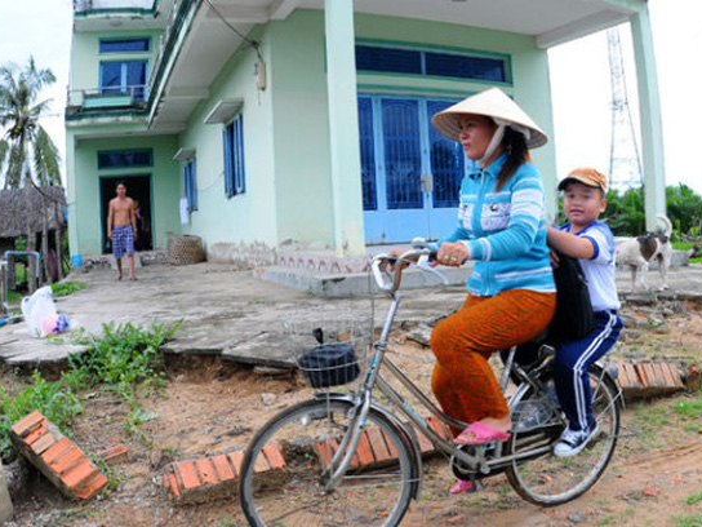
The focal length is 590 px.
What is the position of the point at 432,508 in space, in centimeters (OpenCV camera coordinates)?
(33, 99, 239)

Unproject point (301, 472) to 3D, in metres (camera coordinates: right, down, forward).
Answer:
(-0.21, 0.88, 2.52)

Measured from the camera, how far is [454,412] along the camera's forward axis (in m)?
2.22

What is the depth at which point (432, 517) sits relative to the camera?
91.4 inches

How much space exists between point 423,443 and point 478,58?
8.11m

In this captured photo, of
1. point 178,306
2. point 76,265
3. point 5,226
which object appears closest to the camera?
point 178,306

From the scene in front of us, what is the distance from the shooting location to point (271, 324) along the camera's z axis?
4347mm

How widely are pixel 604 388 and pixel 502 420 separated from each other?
25.9 inches

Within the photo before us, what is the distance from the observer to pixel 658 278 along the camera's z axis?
20.3 ft

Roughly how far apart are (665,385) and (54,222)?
1935 centimetres

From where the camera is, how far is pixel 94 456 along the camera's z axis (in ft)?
8.86

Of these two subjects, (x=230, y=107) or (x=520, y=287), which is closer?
(x=520, y=287)

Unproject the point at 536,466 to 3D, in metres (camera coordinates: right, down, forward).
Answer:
(0.86, 0.94, 2.72)

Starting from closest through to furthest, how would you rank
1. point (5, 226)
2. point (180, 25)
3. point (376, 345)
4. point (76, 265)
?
point (376, 345) → point (180, 25) → point (76, 265) → point (5, 226)

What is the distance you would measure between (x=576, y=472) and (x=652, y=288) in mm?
3141

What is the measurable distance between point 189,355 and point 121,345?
0.43 meters

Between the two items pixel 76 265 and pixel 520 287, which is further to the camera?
pixel 76 265

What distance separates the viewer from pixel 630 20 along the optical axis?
28.5 ft

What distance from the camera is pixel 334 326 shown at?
2012 millimetres

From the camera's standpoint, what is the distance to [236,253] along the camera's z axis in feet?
35.5

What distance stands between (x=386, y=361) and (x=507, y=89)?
28.3 ft

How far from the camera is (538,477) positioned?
2615 mm

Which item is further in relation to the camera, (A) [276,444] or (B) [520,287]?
(A) [276,444]
